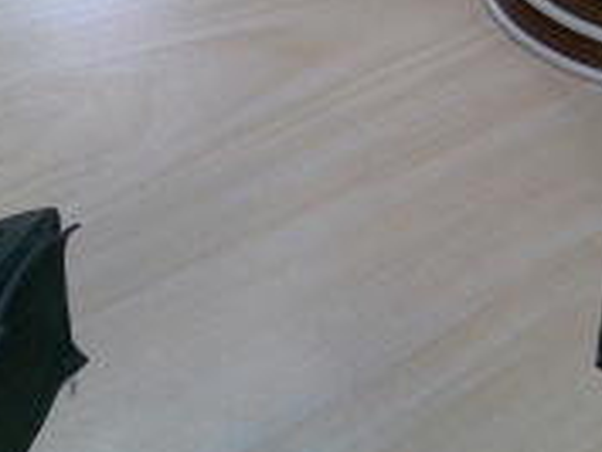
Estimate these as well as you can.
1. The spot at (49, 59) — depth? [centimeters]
That's 21.0 centimeters.
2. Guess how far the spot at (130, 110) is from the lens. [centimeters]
About 20.2 centimeters from the camera.
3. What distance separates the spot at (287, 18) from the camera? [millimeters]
It's 238 millimeters away.
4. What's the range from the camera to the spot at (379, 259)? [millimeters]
Estimated at 184 millimeters.
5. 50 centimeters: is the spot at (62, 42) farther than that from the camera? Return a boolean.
False
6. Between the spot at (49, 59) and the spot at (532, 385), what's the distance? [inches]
6.2 inches
